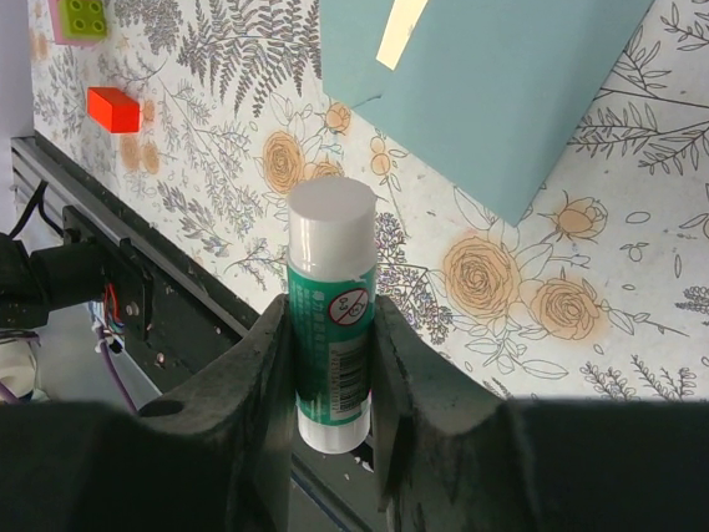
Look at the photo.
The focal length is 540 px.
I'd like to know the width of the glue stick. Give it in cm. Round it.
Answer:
2 cm
